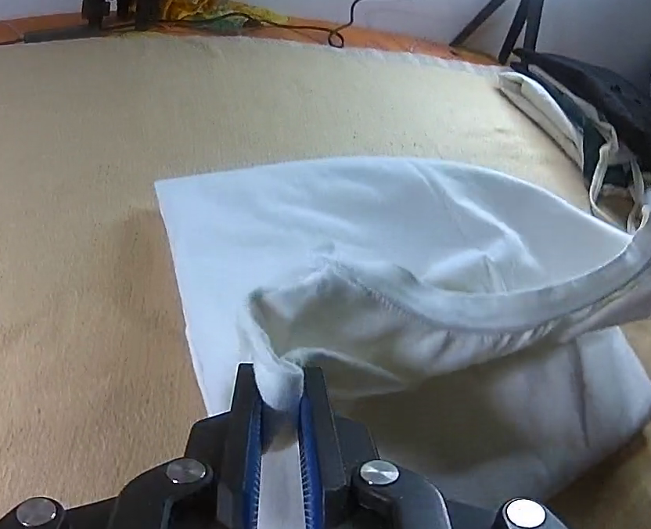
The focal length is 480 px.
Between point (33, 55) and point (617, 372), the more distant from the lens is point (33, 55).
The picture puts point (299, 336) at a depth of 13.0 centimeters.
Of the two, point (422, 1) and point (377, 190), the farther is point (422, 1).
